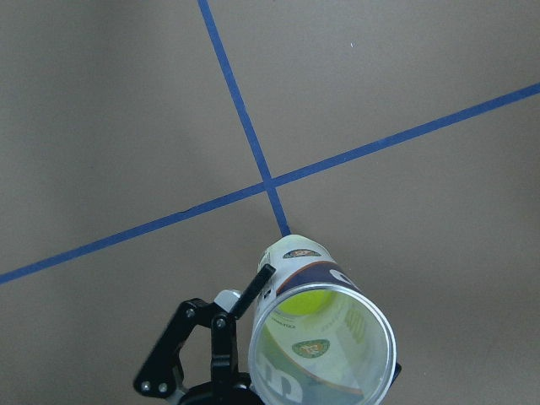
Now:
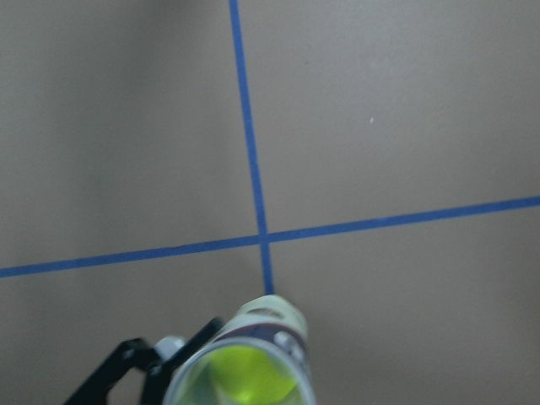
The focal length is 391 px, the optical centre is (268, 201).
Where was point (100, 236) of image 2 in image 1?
[111, 216]
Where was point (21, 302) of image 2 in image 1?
[50, 294]
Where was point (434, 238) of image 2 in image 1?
[435, 148]
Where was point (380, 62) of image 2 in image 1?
out of view
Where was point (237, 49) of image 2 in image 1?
out of view
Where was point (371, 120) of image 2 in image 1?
[352, 44]
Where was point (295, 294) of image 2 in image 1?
[311, 230]
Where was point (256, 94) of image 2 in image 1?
[232, 43]
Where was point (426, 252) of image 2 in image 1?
[430, 164]
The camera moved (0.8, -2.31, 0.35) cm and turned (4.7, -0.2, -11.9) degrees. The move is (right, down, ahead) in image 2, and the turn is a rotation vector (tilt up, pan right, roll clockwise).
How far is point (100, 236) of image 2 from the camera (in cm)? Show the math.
Match in image 1: (111, 216)
Lens distortion: small
Without the rotation = (111, 216) rotated by (-4.7, 0.2, 11.9) degrees = (109, 215)
Disparity in y = 215 - 236 = -21 px
Pixels from centre = 215 - 201 = 14 px
Depth = (focal length × move down - pixels from centre × move ahead) / disparity = (391 × (-2.31) - 14 × 0.35) / (-21) = (-903.21 - 4.9) / (-21) = -908.11 / (-21) = 43.2 cm
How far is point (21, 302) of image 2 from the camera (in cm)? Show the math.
Match in image 1: (50, 294)
Lens distortion: small
Without the rotation = (50, 294) rotated by (-4.7, 0.2, 11.9) degrees = (30, 280)
Disparity in y = 280 - 302 = -22 px
Pixels from centre = 280 - 201 = 79 px
Depth = (focal length × move down - pixels from centre × move ahead) / disparity = (391 × (-2.31) - 79 × 0.35) / (-22) = (-903.21 - 27.65) / (-22) = -930.86 / (-22) = 42.3 cm
